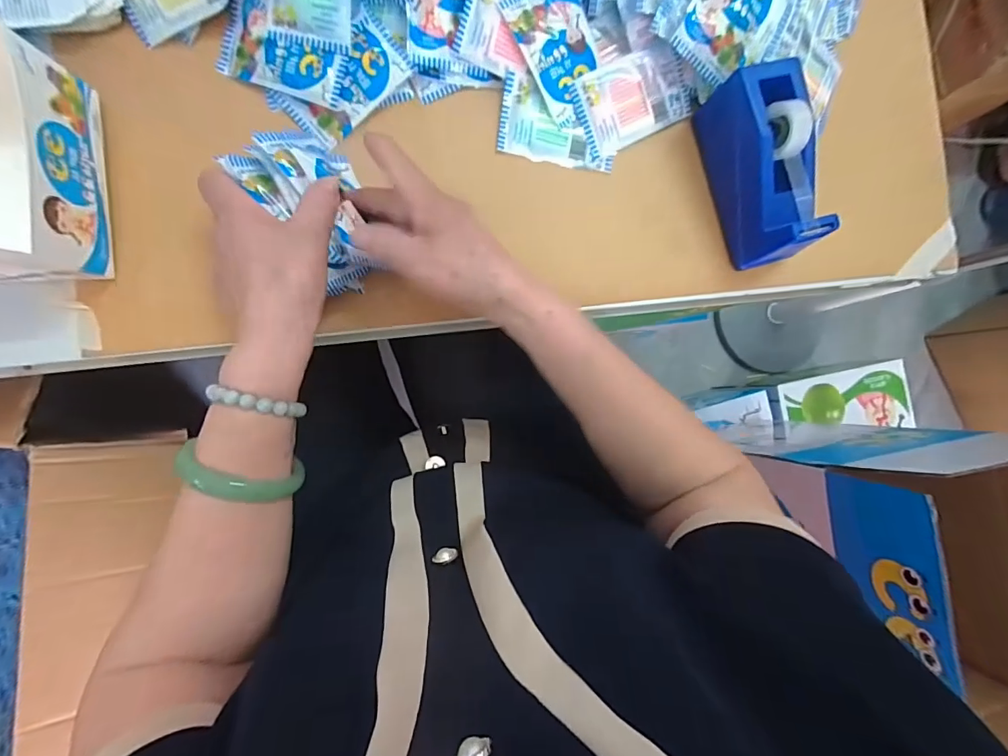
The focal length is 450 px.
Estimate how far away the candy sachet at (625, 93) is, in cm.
39.2
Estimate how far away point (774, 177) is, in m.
0.353
